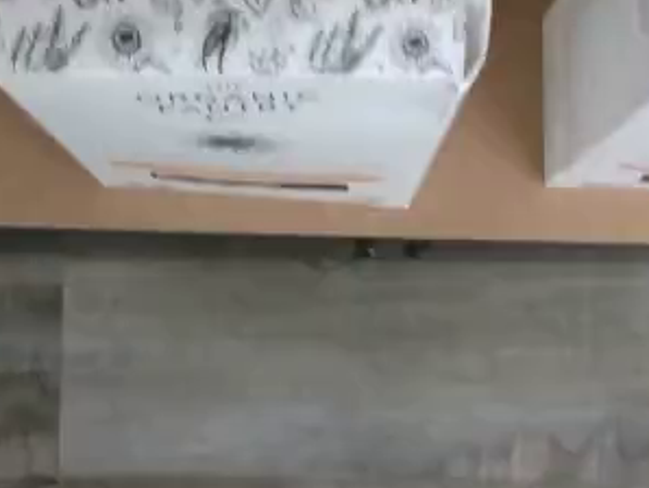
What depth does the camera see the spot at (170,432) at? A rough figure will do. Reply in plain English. Approximately 0.56 m.
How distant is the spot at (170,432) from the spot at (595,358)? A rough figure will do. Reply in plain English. 0.18 m or so.
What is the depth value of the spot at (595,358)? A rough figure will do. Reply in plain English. Depth: 0.57 m.
